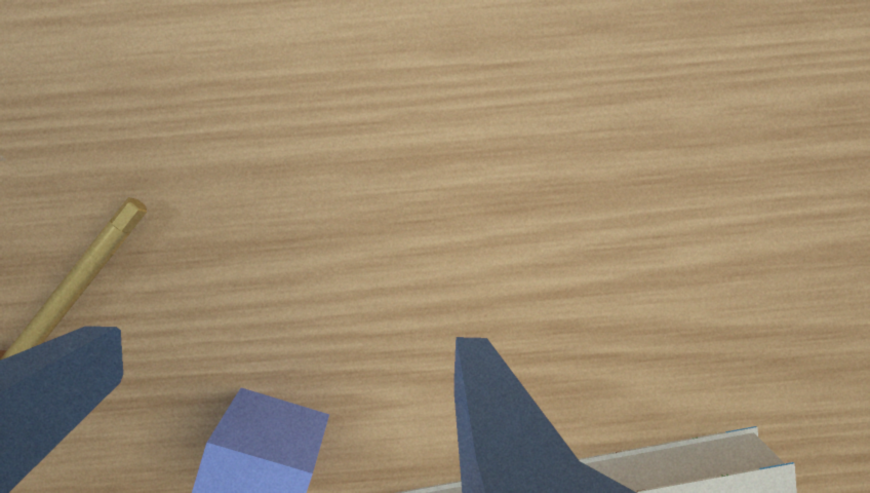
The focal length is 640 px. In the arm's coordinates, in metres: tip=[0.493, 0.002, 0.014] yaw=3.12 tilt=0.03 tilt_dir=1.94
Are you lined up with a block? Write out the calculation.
Block: pixel (262, 447)
Spot straight below the gripper: (348, 240)
Offset right in the image ≈ -0.025 m
Offset up in the image ≈ -0.064 m
Image right, in the arm's axes = (cos(yaw), sin(yaw)) = (cos(3.12), sin(3.12)) = (-1.000, 0.022)
Image up, in the arm's axes = (-sin(yaw), cos(yaw)) = (-0.022, -1.000)
Move = offset right × image right + offset up × image up = -0.025 × (-1.000, 0.022) + (-0.064) × (-0.022, -1.000) = (0.026, 0.063) m
Goal = tip + move = (0.493, 0.002) + (0.026, 0.063) = (0.519, 0.065) m
Distance to move = √(0.026² + 0.063²) = 0.068 m
Lined up (within 0.02 m)? 0.068 ≥ 0.02, so no
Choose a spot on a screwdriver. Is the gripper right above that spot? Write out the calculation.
Screwdriver: pixel (79, 276)
Spot straight below the gripper: (348, 240)
Offset right in the image ≈ -0.091 m
Offset up in the image ≈ -0.012 m
Image right, in the arm's axes = (cos(yaw), sin(yaw)) = (cos(3.12), sin(3.12)) = (-1.000, 0.022)
Image up, in the arm's axes = (-sin(yaw), cos(yaw)) = (-0.022, -1.000)
Move = offset right × image right + offset up × image up = -0.091 × (-1.000, 0.022) + (-0.012) × (-0.022, -1.000) = (0.091, 0.010) m
Goal = tip + move = (0.493, 0.002) + (0.091, 0.010) = (0.584, 0.012) m
Distance to move = √(0.091² + 0.010²) = 0.092 m
Lined up (within 0.02 m)? 0.092 ≥ 0.02, so no
